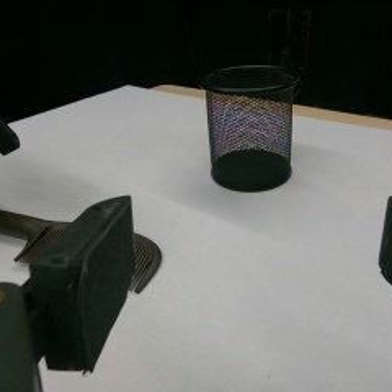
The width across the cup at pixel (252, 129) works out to 0.08 meters.
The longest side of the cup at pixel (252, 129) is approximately 0.12 meters.
